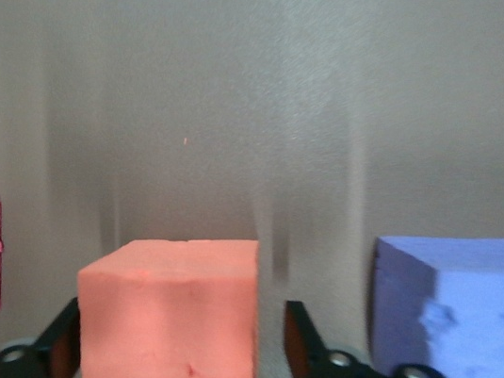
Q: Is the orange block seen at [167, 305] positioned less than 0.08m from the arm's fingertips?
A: Yes.
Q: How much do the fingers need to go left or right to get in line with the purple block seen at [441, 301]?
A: Right 8.3cm.
